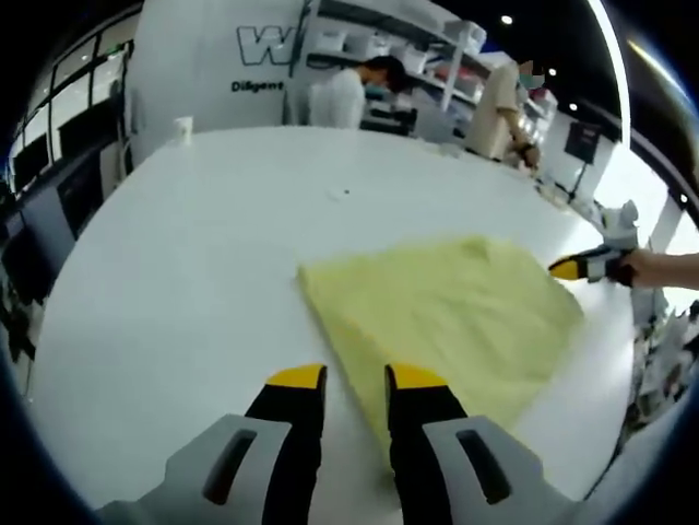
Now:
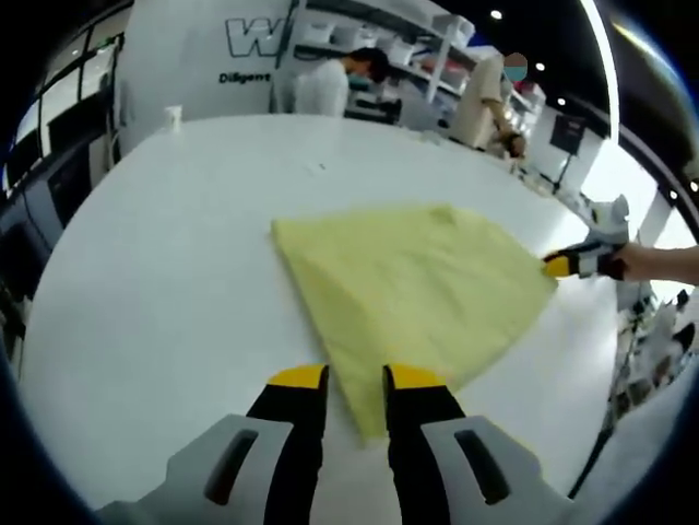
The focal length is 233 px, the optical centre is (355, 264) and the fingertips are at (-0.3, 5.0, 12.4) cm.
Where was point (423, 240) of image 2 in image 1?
[456, 279]
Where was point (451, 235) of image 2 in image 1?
[484, 271]
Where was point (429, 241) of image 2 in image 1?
[463, 280]
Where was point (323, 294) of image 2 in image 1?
[357, 351]
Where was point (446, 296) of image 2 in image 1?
[482, 346]
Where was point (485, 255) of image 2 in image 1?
[517, 291]
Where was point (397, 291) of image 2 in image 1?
[434, 346]
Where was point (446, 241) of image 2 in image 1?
[479, 279]
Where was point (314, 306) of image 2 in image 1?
[349, 369]
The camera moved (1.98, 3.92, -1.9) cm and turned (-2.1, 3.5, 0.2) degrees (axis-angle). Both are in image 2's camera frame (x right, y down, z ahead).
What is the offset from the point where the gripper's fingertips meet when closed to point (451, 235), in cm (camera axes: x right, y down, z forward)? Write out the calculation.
Match in image 1: (484, 271)
Lens distortion: too large to triangulate
Depth by eye ~ 30.5 cm
Right of the camera ~ 13.5 cm
Down from the camera ~ -4.0 cm
From the fingertips = (right, down, depth) - fingertips = (13.5, -4.0, 30.5) - (-0.3, 5.0, 12.4) = (13.8, -9.0, 18.1) cm
Between the fingers? no
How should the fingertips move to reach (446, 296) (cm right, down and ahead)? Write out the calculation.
Match in image 1: (482, 346)
Lens distortion: too large to triangulate
Depth by eye ~ 22.0 cm
Right of the camera ~ 9.2 cm
Down from the camera ~ 3.3 cm
From the fingertips = (right, down, depth) - fingertips = (9.2, 3.3, 22.0) - (-0.3, 5.0, 12.4) = (9.5, -1.7, 9.6) cm
Between the fingers? no
